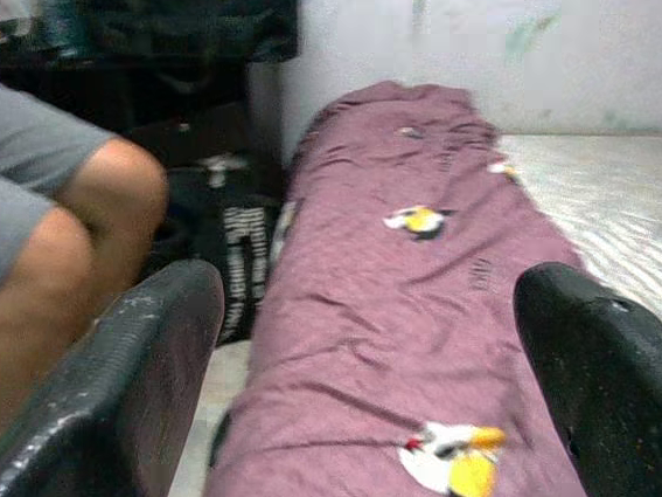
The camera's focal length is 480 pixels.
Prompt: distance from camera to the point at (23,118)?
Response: Approximately 66.7 cm.

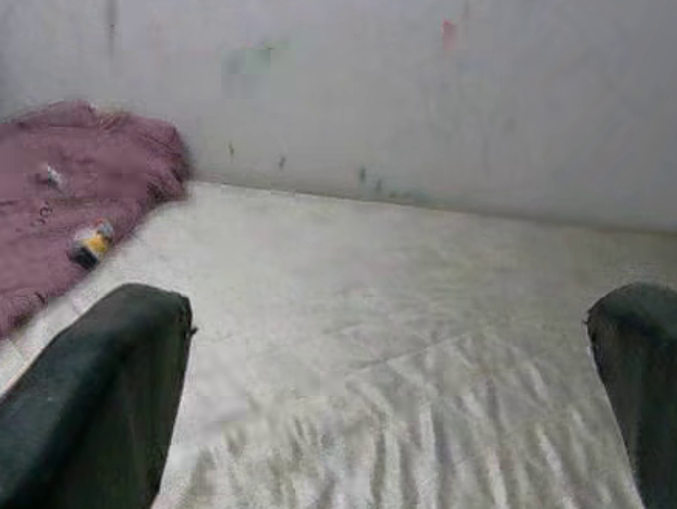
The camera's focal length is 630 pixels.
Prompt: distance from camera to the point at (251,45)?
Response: Approximately 134.9 cm.

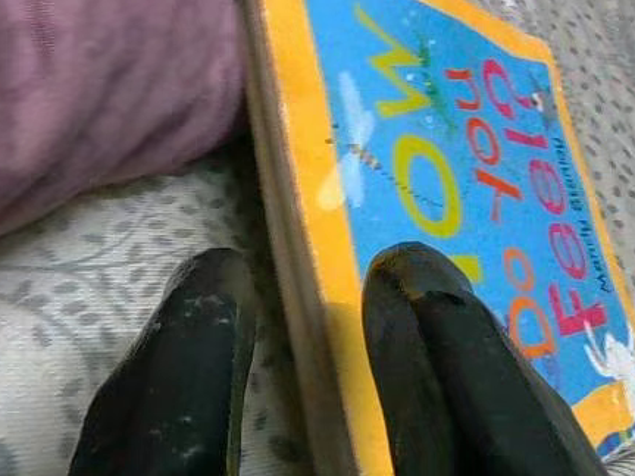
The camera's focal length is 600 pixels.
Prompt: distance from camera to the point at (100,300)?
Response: Approximately 12.7 cm.

